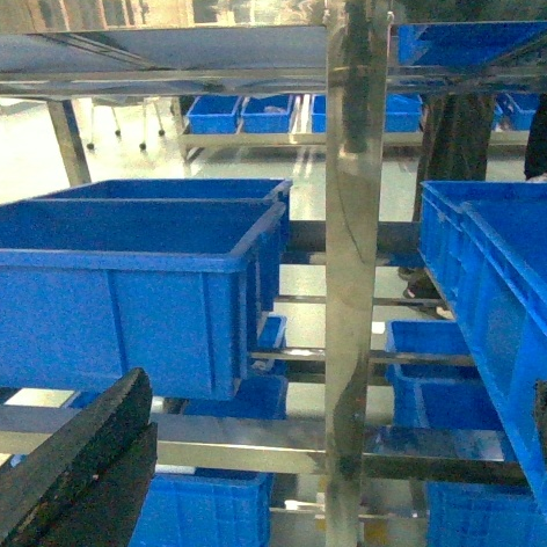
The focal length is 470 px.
Input: Looking at the image, is the rack @ (x=56, y=48) situated on the gripper's left or right?
Output: left
Input: Ignoring left-right and up-down, how far ahead of the fingers along the tool axis is the rack @ (x=56, y=48)? (Unit: centimeters)
Output: 36.7 cm
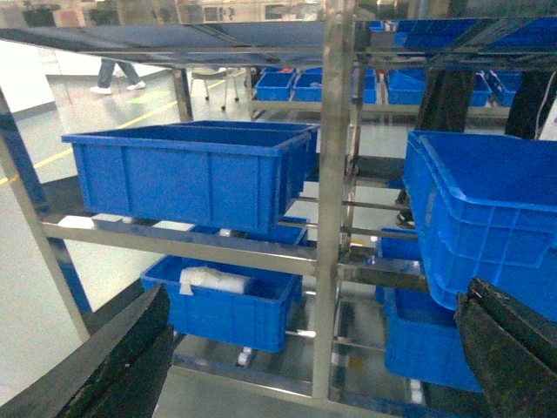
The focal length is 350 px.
Input: Looking at the image, is the rack @ (x=337, y=28) situated on the gripper's left or right?
Output: right
Input: Ignoring left-right and up-down, how far ahead of the fingers along the tool axis is the rack @ (x=337, y=28)? (Unit: centimeters)
Output: 43.1 cm
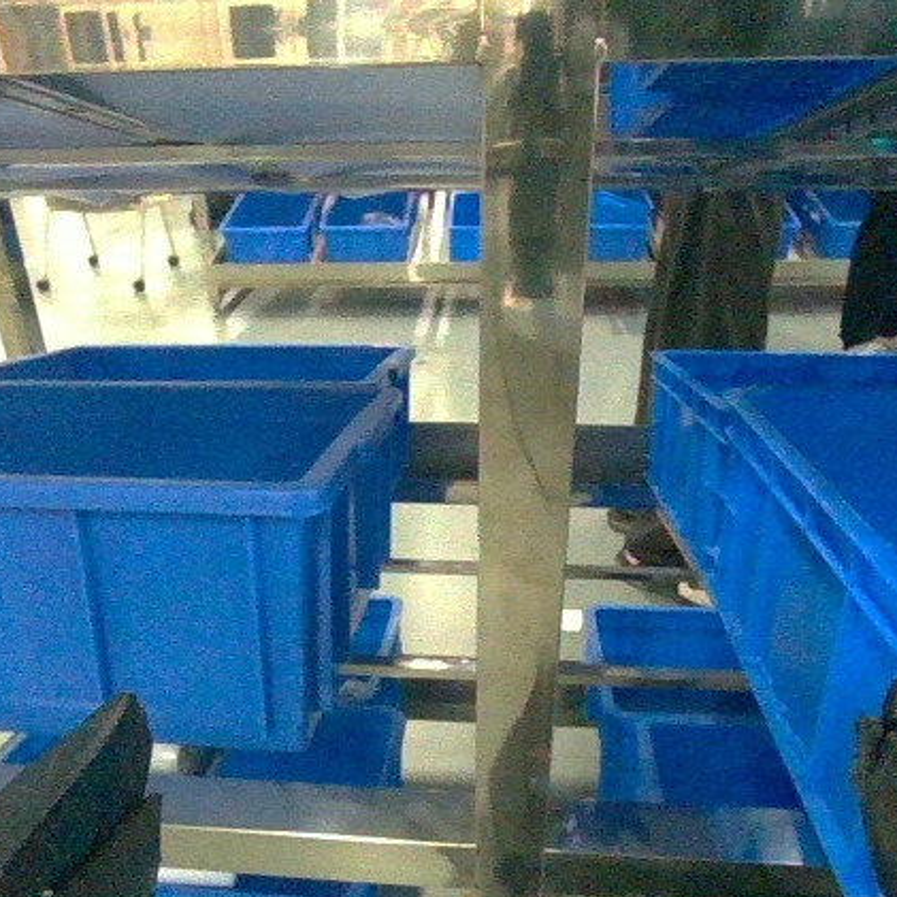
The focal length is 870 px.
Input: Looking at the image, is the rack @ (x=401, y=73) situated on the gripper's left or right?
Output: left
Input: Ignoring left-right and up-down, how far ahead of the fingers along the tool axis is the rack @ (x=401, y=73)? (Unit: centimeters)
Output: 26.7 cm
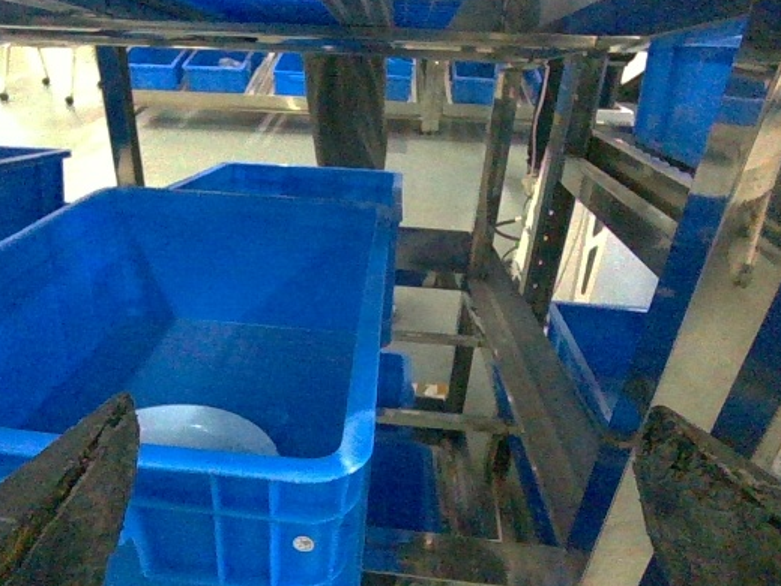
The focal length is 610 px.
Input: Looking at the image, is the rack @ (x=732, y=314) situated on the gripper's left or right?
Output: right
Input: Ignoring left-right and up-down, how far ahead of the fingers along the tool axis is the rack @ (x=732, y=314)? (Unit: centimeters)
Output: 16.7 cm
